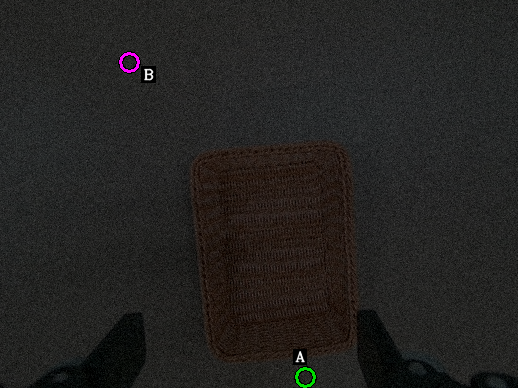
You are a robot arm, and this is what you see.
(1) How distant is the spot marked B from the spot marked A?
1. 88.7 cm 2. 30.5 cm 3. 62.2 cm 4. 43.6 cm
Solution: 3
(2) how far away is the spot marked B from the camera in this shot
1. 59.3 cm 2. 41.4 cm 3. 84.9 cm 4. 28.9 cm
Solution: 1
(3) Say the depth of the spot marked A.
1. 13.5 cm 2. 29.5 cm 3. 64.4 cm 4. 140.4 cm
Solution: 3
